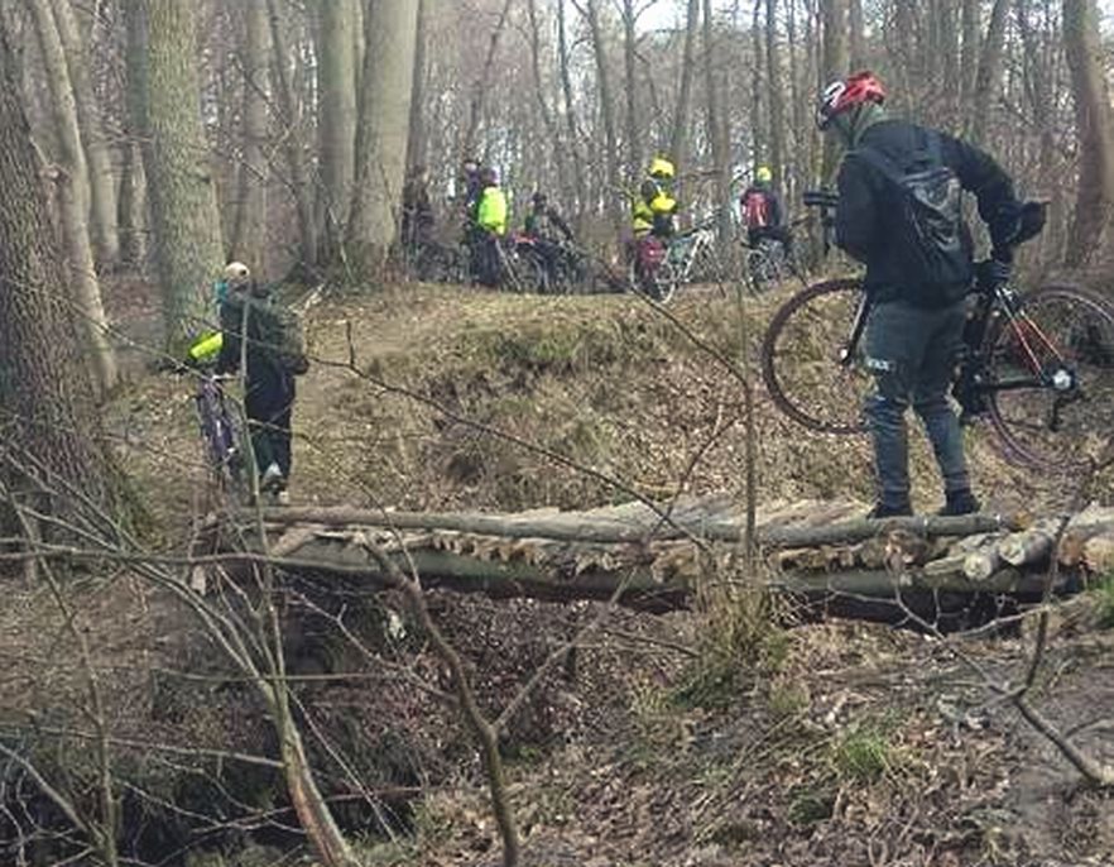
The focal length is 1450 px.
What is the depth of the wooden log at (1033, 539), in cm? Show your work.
Opposite edges: (997, 549), (1060, 524)
True size ≈ 24.8 cm
Apparent size = sqrt((1060 - 997)^2 + (549 - 524)^2) = 68 px
Depth = focal length * true size / apparent size = 1450 * 24.8 / 68 = 528.8 cm
